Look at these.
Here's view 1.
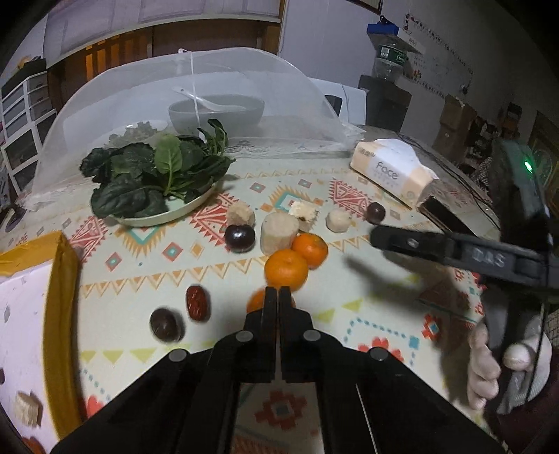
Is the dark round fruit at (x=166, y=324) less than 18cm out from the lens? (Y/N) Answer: Y
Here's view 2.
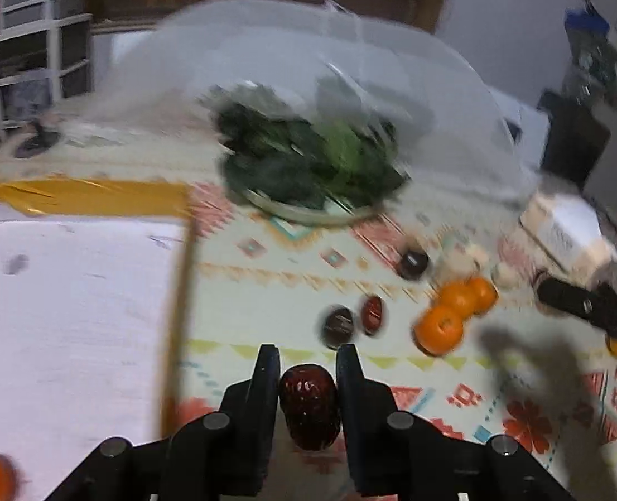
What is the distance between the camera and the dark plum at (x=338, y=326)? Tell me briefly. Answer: It's 22cm away.
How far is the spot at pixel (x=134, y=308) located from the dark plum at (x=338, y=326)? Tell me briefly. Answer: About 14cm.
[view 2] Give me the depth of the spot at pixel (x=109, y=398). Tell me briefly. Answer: 16cm from the camera.
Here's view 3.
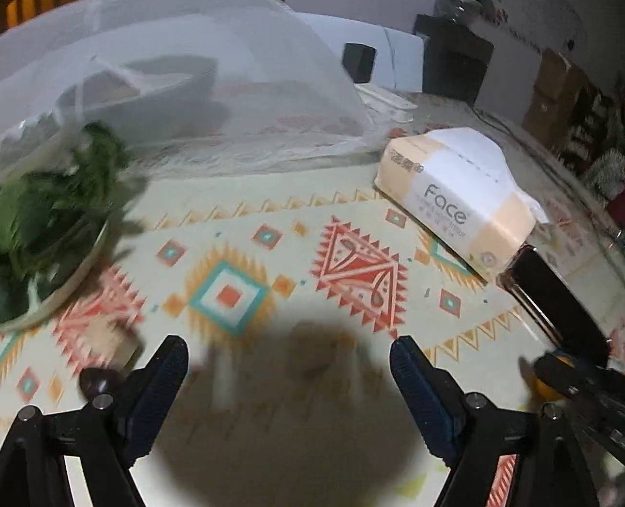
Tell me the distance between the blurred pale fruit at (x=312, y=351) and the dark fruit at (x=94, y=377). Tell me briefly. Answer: ~12cm
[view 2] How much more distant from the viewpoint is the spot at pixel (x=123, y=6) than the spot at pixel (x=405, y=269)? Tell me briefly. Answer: About 82cm further away.
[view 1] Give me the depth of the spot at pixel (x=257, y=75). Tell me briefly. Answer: 33cm.
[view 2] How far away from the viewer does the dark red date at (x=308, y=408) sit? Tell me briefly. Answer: 10cm from the camera.
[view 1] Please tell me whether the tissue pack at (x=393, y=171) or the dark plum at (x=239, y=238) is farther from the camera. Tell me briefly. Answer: Looks like the tissue pack.
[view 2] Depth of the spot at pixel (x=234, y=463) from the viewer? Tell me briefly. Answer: The depth is 7cm.
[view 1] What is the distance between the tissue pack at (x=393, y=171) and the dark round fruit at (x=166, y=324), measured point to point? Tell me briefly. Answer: About 35cm, straight-line.
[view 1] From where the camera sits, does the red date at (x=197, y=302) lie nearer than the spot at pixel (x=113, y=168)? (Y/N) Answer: Y
